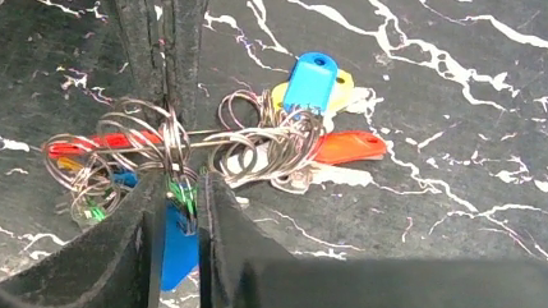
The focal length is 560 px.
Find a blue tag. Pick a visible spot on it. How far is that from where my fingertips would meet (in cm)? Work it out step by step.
Where the fingertips would meet: pixel (178, 184), depth ≈ 14.9 cm
Blue tag: pixel (313, 74), depth ≈ 28.5 cm
Forward = object depth - fingertip depth = 28.5 - 14.9 = 13.6 cm
Right of the fingertips ≈ 6.2 cm
Down from the fingertips ≈ -4.0 cm
Total distance = √(forward² + right² + down²) = √(13.6² + 6.2² + (-4.0)²) = 15.5 cm
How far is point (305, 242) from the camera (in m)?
0.265
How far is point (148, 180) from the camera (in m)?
0.135
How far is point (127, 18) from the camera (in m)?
0.128
